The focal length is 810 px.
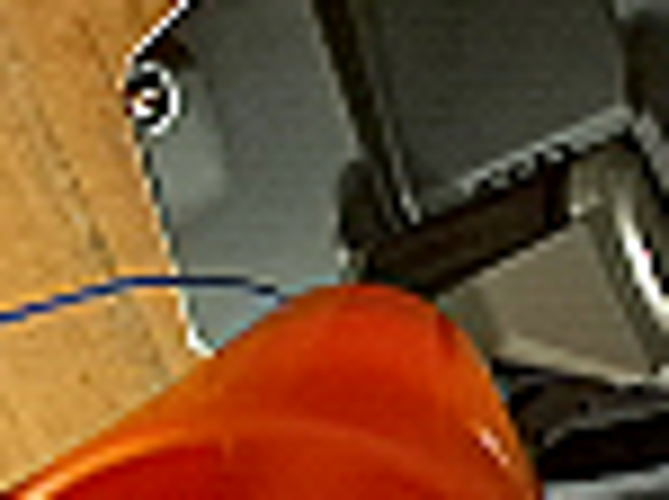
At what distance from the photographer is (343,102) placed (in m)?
0.532

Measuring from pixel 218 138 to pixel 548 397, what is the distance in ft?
1.180

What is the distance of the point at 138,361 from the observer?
1.134 m

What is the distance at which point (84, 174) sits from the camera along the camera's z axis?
1.150 meters

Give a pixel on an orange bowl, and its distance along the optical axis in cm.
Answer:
[272, 468], 14.1 cm

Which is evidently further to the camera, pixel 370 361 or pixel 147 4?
pixel 147 4

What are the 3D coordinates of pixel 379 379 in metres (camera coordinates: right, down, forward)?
(0.007, 0.020, 0.124)

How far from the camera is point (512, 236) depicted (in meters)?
0.361

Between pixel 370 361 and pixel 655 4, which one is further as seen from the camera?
pixel 655 4

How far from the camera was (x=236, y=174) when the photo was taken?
0.610 metres

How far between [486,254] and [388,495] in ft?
0.776

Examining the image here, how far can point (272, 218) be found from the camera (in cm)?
58.9

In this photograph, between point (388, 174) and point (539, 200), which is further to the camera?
point (388, 174)

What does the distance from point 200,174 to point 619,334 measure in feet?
1.286

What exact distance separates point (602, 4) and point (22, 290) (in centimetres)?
110.2

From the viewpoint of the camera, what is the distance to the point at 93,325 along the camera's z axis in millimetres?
1178

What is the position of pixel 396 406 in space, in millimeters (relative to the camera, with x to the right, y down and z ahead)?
(9, 22, 115)

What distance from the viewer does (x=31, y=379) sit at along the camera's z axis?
1.295 meters
